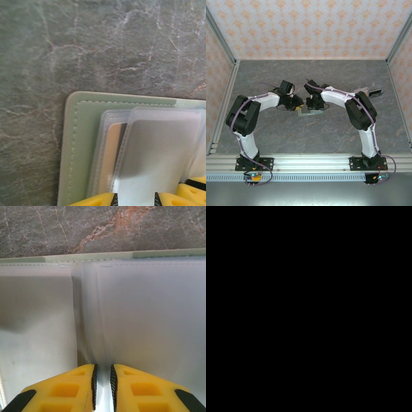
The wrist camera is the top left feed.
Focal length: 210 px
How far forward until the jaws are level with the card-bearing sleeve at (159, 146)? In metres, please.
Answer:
Approximately 0.027 metres.
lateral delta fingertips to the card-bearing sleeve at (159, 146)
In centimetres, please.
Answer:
Right by 1.3 centimetres.
